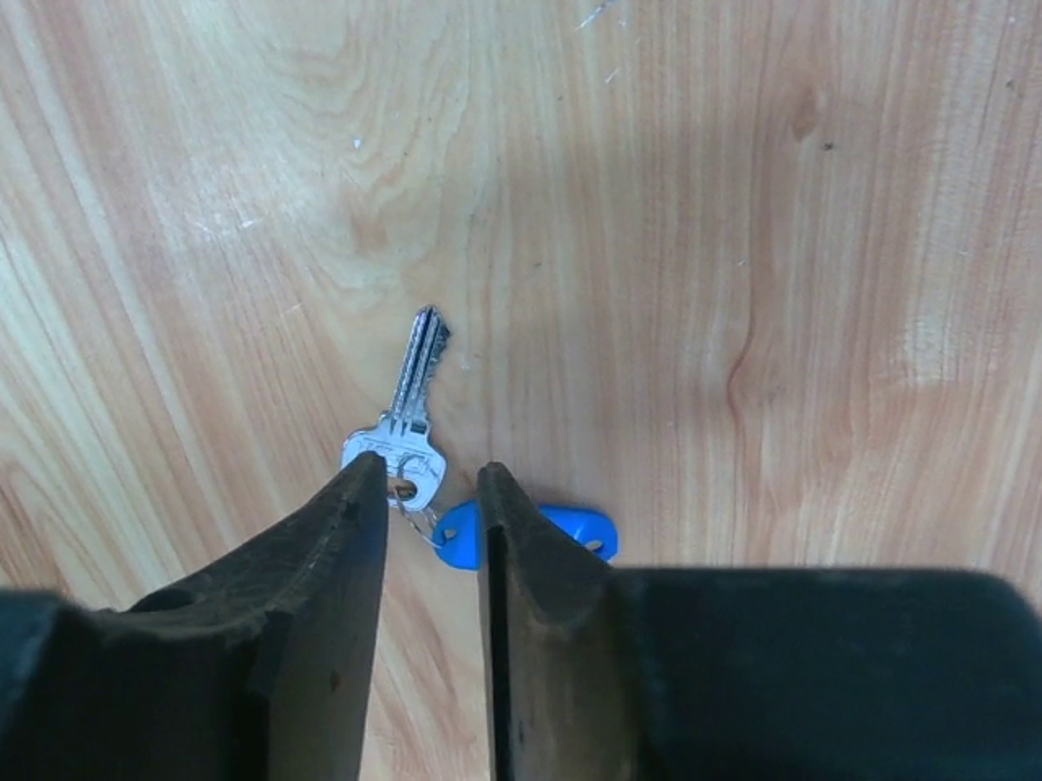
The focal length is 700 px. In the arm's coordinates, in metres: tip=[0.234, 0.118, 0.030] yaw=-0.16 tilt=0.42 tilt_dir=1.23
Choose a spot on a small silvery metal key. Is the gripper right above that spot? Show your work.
Small silvery metal key: at (399, 438)
Spot straight below the gripper: (426, 429)
Offset right in the image ≈ -0.007 m
Offset up in the image ≈ -0.002 m
Image right, in the arm's axes = (cos(yaw), sin(yaw)) = (cos(-0.16), sin(-0.16)) = (0.987, -0.159)
Image up, in the arm's axes = (-sin(yaw), cos(yaw)) = (0.159, 0.987)
Move = offset right × image right + offset up × image up = -0.007 × (0.987, -0.159) + (-0.002) × (0.159, 0.987) = (-0.007, -0.001) m
Target = tip + move = (0.234, 0.118) + (-0.007, -0.001) = (0.227, 0.117) m
Length of the move = √((-0.007)² + (-0.001)²) = 0.007 m
Lined up (within 0.02 m)? 0.007 < 0.02, so yes
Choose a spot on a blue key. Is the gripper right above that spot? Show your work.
Blue key: at (451, 545)
Spot straight below the gripper: (426, 429)
Offset right in the image ≈ 0.005 m
Offset up in the image ≈ -0.034 m
Image right, in the arm's axes = (cos(yaw), sin(yaw)) = (cos(-0.16), sin(-0.16)) = (0.987, -0.159)
Image up, in the arm's axes = (-sin(yaw), cos(yaw)) = (0.159, 0.987)
Move = offset right × image right + offset up × image up = 0.005 × (0.987, -0.159) + (-0.034) × (0.159, 0.987) = (0.000, -0.034) m
Target = tip + move = (0.234, 0.118) + (0.000, -0.034) = (0.234, 0.084) m
Length of the move = √(0.000² + (-0.034)²) = 0.034 m
Lined up (within 0.02 m)? 0.034 ≥ 0.02, so no
